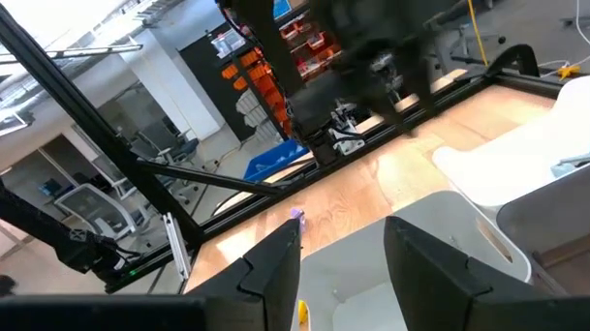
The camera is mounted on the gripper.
Operator: how much to move the arm left or right and up or down so it lines up with the white bin at pixel column 347, row 295
a. right: 32 millimetres, down: 207 millimetres
b. left: 32 millimetres, down: 207 millimetres
c. left: 32 millimetres, up: 207 millimetres
d. right: 32 millimetres, up: 207 millimetres
Robot: a. right: 32 millimetres, down: 207 millimetres
Operator: How far in front of the tool tip does the white bin at pixel column 347, row 295 sit along the gripper's pointing direction, ignoring sideways offset?
a. 667 millimetres
b. 1219 millimetres
c. 365 millimetres
d. 200 millimetres
Robot: d. 200 millimetres
